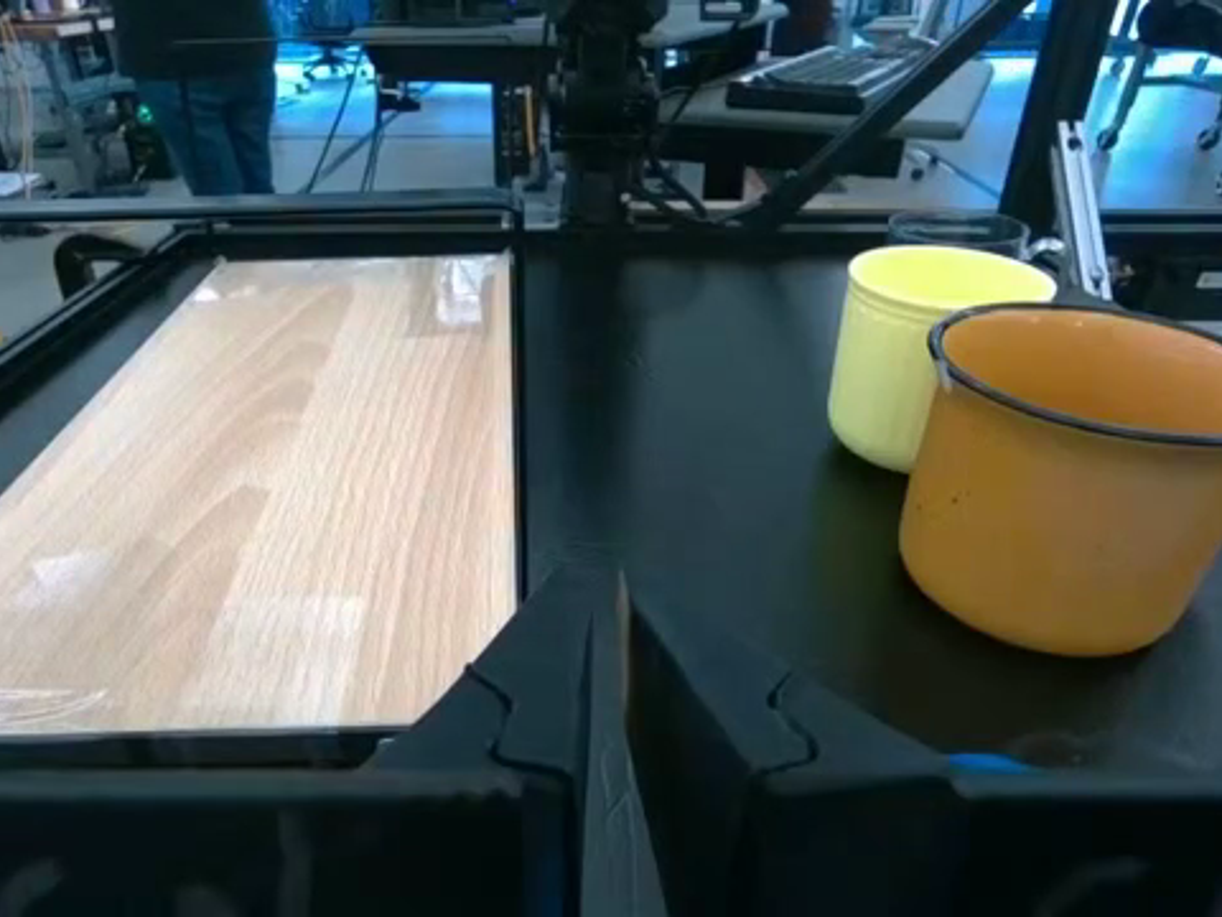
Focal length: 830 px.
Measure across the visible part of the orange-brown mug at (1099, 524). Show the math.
Real size ≈ 13.0 cm
Edge pixels: (1080, 654), (1131, 314)
Size in pixels = √((1131 − 1080)² + (654 − 314)²) = 344 px
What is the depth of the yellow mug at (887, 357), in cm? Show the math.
Real size ≈ 10.7 cm
Edge pixels: (831, 427), (976, 250)
Size in pixels = √((976 − 831)² + (427 − 250)²) = 229 px
Distance = focal length × real size ÷ size in pixels = 830 × 10.7 ÷ 229 = 38.8 cm
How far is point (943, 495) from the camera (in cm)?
30.5
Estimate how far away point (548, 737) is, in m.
0.063
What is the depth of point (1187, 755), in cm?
26.3
